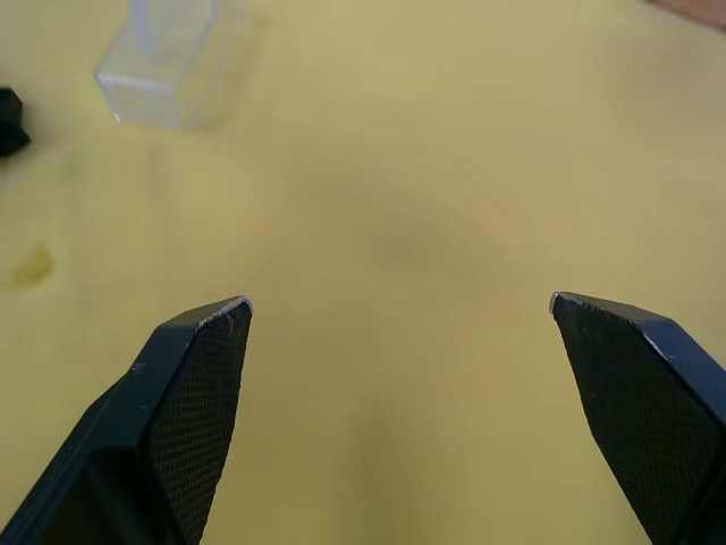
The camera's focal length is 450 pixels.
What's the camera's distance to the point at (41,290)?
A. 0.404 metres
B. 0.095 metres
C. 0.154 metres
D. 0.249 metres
C
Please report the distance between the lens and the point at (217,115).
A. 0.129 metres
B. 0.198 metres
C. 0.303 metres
B
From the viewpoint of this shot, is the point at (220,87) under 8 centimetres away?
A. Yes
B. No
B
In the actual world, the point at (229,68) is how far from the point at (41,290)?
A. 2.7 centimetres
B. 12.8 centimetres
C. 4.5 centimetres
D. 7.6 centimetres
B
